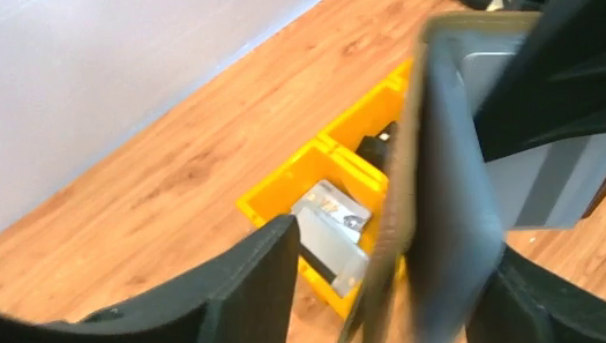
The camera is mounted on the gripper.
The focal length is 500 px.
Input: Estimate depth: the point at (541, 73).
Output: 12.2 centimeters
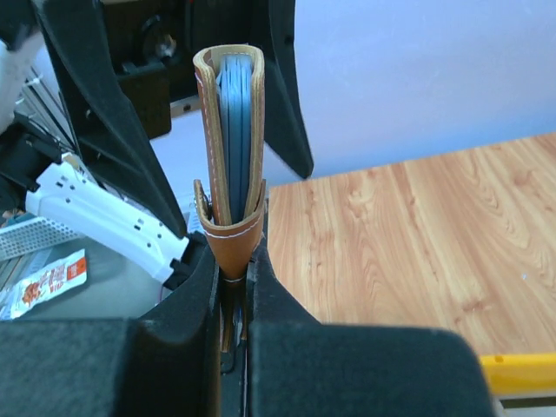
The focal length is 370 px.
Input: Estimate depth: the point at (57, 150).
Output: 43.4 centimeters
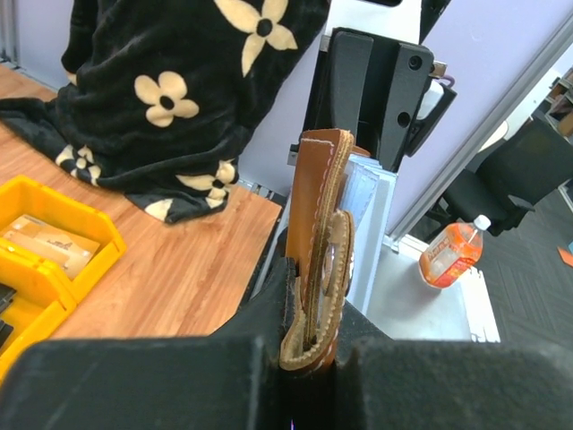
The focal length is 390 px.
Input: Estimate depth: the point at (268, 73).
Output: 71.4 centimeters
